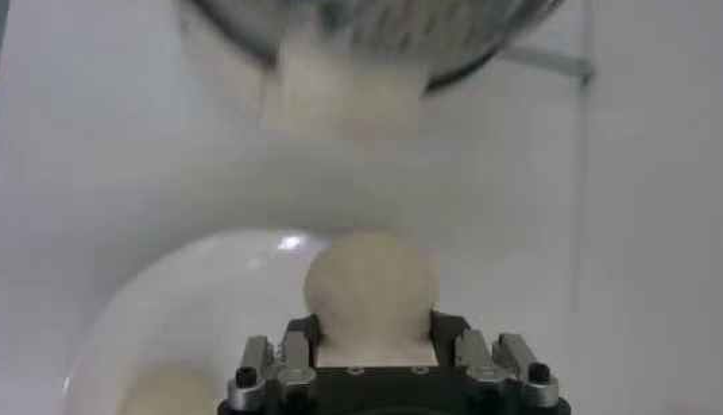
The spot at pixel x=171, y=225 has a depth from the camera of 39.6 cm.
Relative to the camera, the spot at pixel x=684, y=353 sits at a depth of 54.9 cm.
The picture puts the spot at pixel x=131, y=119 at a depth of 39.5 cm.
